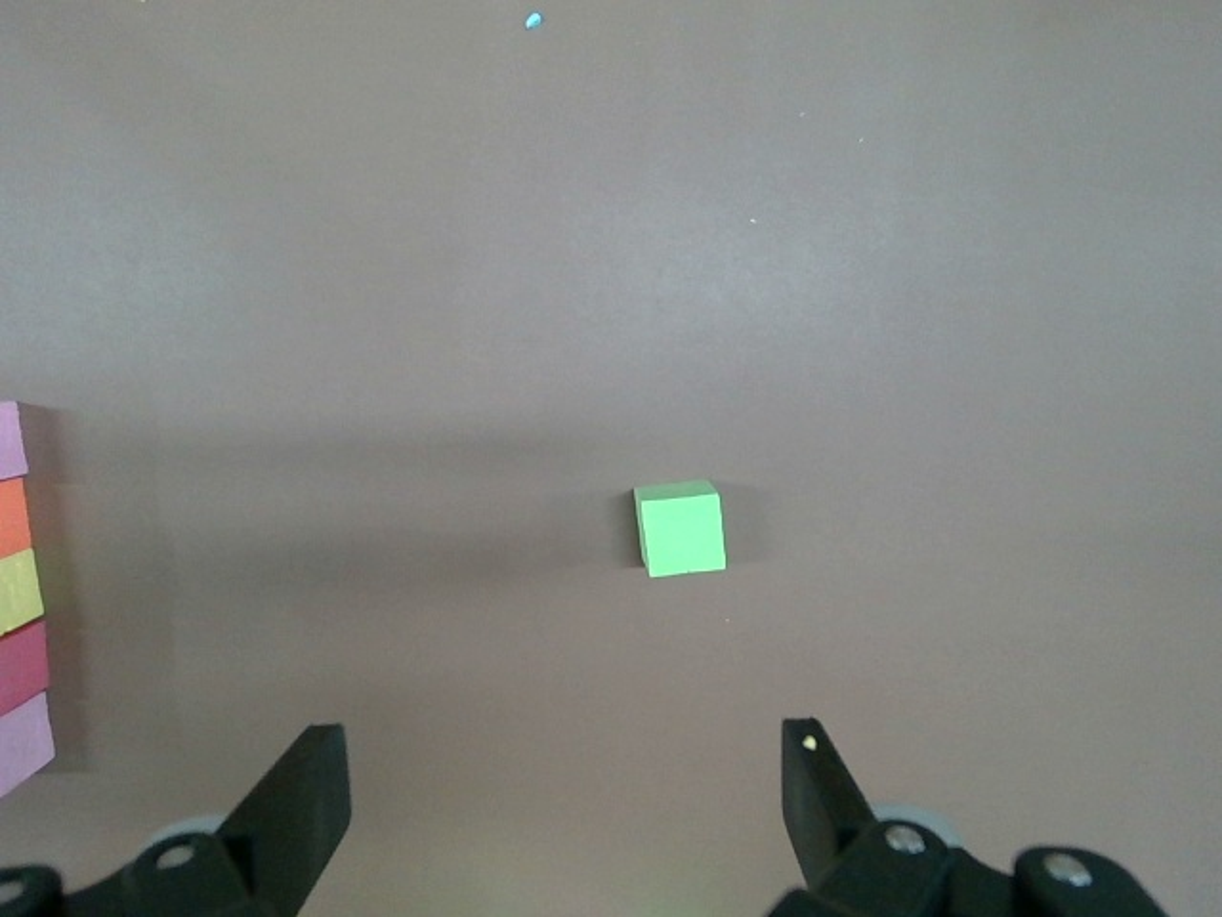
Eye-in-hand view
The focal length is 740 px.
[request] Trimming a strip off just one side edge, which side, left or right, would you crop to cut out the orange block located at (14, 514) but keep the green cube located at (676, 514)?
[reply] left
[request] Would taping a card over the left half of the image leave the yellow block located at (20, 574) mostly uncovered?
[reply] no
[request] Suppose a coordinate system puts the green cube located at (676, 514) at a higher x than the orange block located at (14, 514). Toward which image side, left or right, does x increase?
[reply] right
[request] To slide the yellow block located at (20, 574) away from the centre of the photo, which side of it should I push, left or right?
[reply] right
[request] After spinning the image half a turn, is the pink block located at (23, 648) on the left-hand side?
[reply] no
